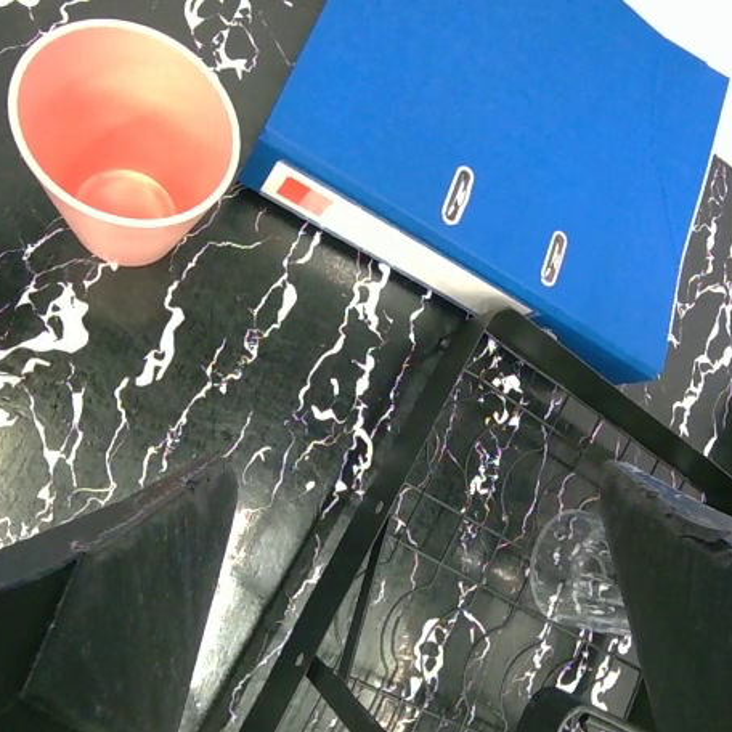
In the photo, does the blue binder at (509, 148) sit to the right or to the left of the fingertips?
right
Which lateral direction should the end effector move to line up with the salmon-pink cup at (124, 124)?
left
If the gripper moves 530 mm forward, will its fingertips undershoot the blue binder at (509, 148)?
no
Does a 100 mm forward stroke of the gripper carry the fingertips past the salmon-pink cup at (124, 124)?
no
